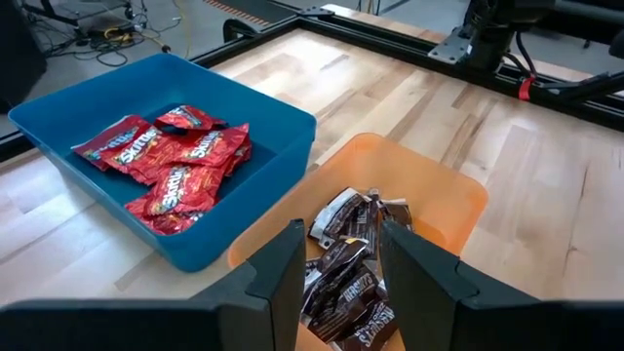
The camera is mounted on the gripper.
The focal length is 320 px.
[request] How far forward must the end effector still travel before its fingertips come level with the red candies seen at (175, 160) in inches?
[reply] roughly 8.6 inches
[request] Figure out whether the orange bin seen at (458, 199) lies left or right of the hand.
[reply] right
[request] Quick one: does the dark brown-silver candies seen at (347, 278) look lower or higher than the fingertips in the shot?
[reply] lower
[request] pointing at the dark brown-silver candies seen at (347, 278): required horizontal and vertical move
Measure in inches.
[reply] 0.6 inches right / 4.0 inches down
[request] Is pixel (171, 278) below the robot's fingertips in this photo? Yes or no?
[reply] yes
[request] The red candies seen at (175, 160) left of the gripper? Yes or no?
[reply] yes
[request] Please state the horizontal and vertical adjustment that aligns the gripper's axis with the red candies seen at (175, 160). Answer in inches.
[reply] 6.2 inches left / 1.5 inches down
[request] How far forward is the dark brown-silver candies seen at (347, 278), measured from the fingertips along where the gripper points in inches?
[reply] roughly 4.2 inches
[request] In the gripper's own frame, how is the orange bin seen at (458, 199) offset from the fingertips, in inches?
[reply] 4.6 inches right / 2.3 inches down / 6.3 inches forward
